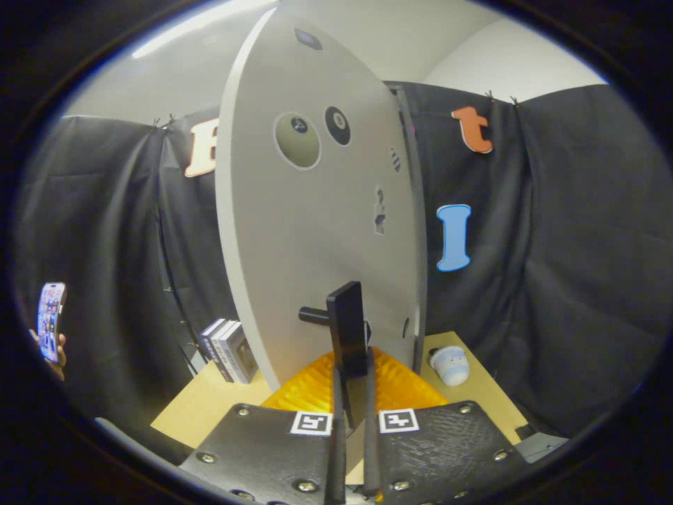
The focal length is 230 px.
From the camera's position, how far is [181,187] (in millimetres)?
788

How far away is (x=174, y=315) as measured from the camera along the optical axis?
842 mm

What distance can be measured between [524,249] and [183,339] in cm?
163.5

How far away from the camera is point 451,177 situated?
759mm

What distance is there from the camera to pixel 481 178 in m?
0.741

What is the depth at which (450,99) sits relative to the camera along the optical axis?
2.203 feet

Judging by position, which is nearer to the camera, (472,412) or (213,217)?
(472,412)

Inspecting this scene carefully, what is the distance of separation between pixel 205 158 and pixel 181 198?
21.1cm

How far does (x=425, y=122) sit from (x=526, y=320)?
1.057 metres

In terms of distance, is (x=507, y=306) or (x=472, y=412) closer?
(x=472, y=412)

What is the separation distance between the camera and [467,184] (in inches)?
29.77

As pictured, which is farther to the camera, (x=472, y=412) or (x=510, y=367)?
(x=510, y=367)

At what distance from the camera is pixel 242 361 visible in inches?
21.28

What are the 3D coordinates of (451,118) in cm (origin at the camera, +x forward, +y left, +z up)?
(69.7, -44.9, 63.6)

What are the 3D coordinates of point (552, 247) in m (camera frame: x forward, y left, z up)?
(0.577, -0.806, 0.036)

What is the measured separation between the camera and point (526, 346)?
0.683 meters

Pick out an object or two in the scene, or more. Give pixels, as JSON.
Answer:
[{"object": "open cabinet door", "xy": [309, 231]}, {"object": "dark handle", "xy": [345, 326]}, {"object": "table", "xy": [197, 410]}]

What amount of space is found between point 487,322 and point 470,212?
589 millimetres
